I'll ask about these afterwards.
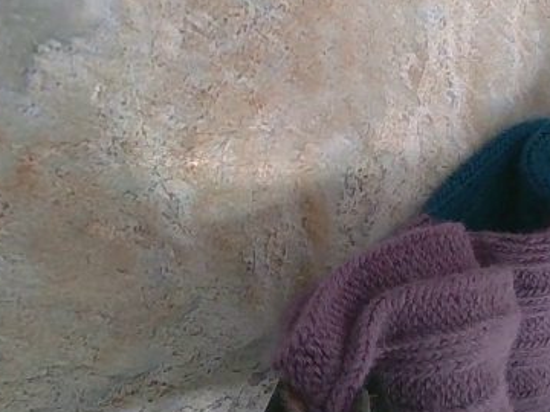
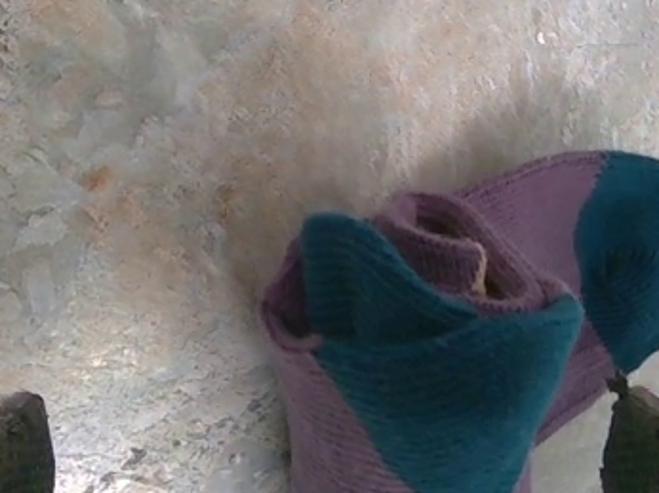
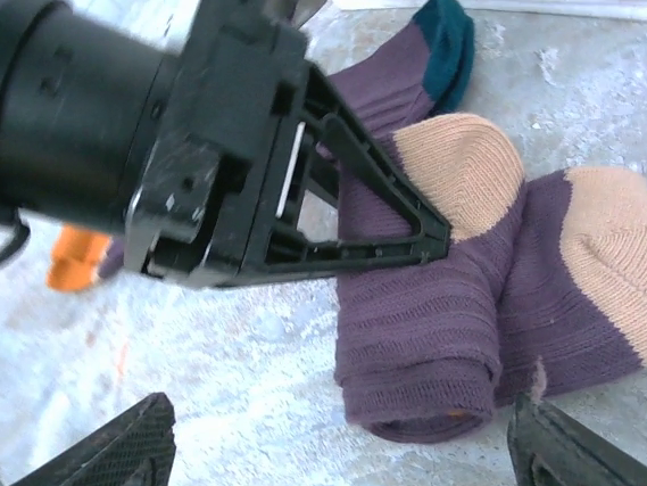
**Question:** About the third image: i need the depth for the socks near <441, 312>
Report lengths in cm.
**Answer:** 13.8 centimetres.

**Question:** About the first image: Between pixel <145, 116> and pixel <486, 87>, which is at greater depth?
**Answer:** Pixel <486, 87>.

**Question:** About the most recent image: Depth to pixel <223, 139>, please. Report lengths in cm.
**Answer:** 9.3 centimetres.

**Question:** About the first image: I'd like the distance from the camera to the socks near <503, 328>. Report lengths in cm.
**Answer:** 9.0 centimetres.

